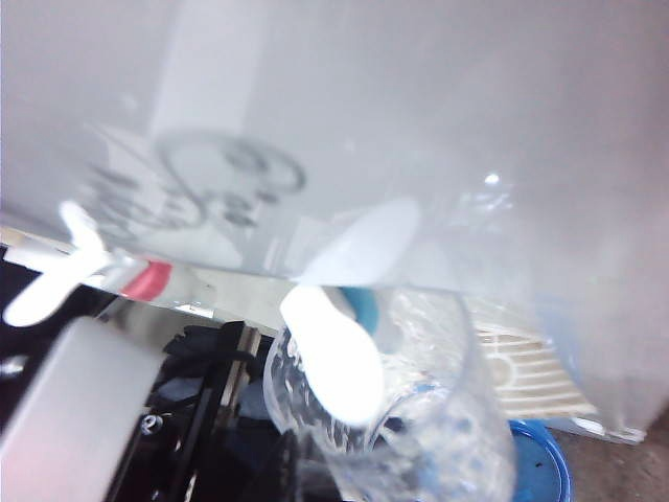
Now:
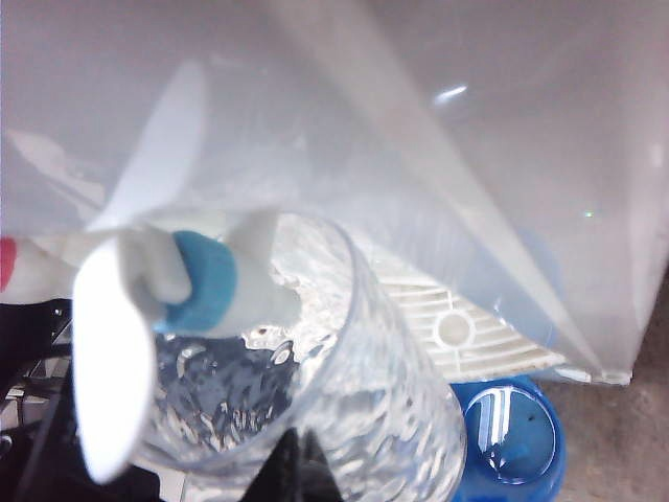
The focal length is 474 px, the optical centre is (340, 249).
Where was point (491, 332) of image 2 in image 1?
[532, 377]
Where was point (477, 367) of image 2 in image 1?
[512, 407]
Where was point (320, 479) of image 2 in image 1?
on the gripper
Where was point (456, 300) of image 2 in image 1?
[499, 346]
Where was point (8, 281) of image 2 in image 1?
[163, 289]
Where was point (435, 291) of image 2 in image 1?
[481, 335]
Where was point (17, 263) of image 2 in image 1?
[172, 274]
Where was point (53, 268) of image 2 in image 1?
[193, 280]
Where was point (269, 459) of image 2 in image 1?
on the gripper
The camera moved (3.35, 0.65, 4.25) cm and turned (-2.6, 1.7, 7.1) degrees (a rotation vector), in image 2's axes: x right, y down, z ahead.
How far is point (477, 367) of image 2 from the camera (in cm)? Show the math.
Same point in image 1: (512, 407)
Lens distortion: small
With the camera's turn undone = (512, 407) rotated by (2.6, -1.7, -7.1) degrees = (511, 361)
Disparity in x = 511 − 477 = 34 px
Pixels from centre = 511 − 340 = 171 px
Depth = (focal length × move right − pixels from centre × move ahead) ÷ disparity = (474 × 3.35 − 171 × 4.25) ÷ 34 = (1587.9 − 726.75) ÷ 34 = 861.15 ÷ 34 = 25.3 cm
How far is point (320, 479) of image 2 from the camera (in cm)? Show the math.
Same point in image 1: it moves with the camera, so can't triangulate
Estimated depth ≈ 8.1 cm
